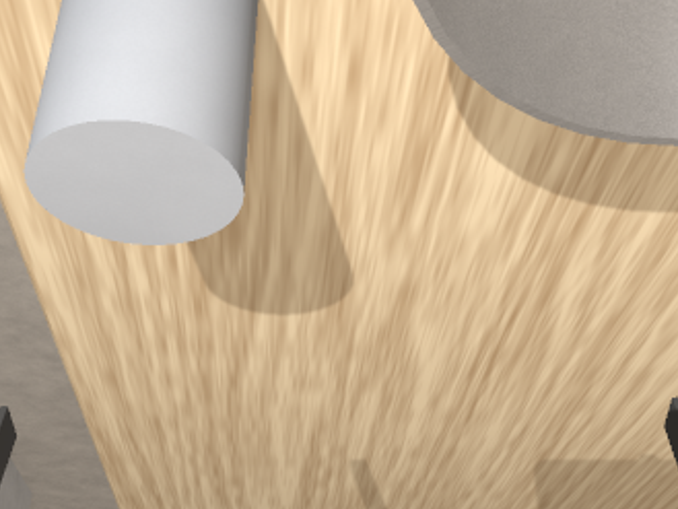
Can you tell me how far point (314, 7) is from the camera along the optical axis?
0.269m

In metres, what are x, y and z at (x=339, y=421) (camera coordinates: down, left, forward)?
(0.090, 0.000, 0.525)

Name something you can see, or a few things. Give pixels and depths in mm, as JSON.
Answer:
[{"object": "cylinder", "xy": [149, 83], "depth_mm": 213}]

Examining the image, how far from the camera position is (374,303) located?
16.27 inches

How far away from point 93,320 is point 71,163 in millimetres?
218

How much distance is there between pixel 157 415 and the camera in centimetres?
51.7

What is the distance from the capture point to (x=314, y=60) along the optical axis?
0.941ft

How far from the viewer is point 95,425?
529 millimetres

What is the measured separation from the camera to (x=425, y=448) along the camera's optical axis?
22.04 inches

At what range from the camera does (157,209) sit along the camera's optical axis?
9.24 inches

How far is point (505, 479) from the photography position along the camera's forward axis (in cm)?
60.7

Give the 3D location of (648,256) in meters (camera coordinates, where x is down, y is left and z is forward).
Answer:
(0.001, -0.123, 0.379)
